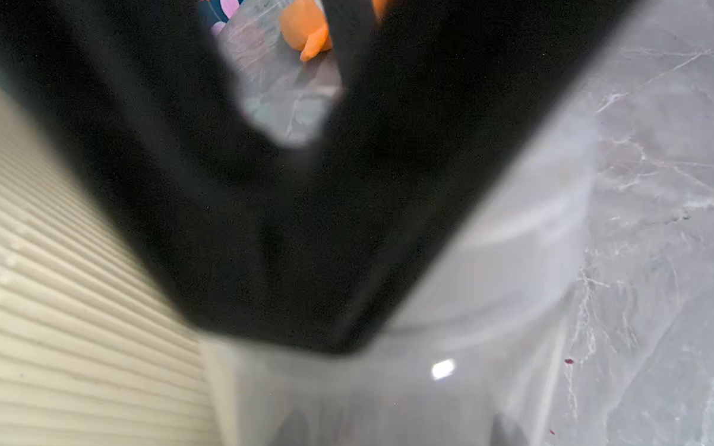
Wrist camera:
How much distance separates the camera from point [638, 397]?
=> 8.2 inches
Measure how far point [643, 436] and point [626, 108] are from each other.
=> 8.9 inches
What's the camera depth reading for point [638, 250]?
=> 9.6 inches
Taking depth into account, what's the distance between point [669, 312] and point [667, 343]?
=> 0.7 inches
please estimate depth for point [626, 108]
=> 11.6 inches
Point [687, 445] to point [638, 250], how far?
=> 4.2 inches
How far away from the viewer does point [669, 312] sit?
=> 8.7 inches
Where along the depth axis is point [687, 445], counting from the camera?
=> 7.5 inches
